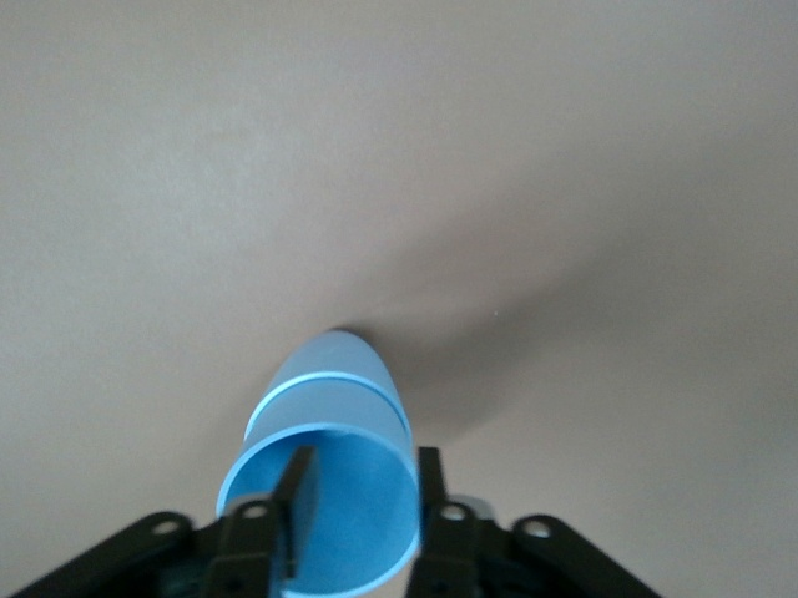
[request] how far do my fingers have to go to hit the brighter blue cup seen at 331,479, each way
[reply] 0.023 meters to the left, 0.034 meters down, 0.066 meters forward
